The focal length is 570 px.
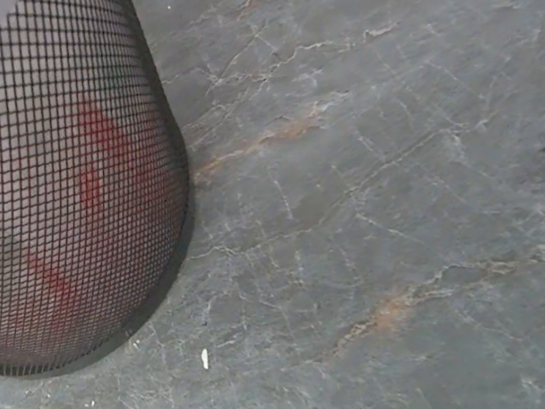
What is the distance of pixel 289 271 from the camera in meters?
0.296

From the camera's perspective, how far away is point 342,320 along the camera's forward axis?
0.285m

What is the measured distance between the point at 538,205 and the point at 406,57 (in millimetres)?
91

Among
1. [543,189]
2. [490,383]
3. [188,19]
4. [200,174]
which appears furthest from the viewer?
[188,19]

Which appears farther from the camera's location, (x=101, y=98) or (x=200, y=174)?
(x=200, y=174)

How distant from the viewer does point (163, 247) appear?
273mm

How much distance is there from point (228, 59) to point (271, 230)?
0.344 ft

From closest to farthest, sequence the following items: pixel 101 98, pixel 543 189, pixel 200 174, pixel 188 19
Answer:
1. pixel 101 98
2. pixel 543 189
3. pixel 200 174
4. pixel 188 19

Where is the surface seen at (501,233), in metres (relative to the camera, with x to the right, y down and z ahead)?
(0.091, 0.012, 0.293)

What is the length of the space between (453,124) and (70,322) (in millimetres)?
201

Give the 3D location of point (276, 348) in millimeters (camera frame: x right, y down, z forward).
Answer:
(-1, 63, 284)

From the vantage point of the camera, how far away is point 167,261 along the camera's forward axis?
0.940 ft

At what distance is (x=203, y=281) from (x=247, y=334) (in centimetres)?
3.4

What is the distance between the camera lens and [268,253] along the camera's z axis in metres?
0.301

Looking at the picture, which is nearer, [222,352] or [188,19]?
[222,352]

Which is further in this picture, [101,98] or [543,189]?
[543,189]

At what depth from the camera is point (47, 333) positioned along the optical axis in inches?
8.80

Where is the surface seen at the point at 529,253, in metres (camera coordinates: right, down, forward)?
(0.100, 0.019, 0.289)

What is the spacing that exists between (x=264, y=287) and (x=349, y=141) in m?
0.082

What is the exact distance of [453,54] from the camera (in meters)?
0.329

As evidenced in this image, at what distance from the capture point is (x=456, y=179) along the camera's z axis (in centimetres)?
30.5

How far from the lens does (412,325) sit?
0.282 metres

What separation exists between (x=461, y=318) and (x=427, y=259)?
27 mm
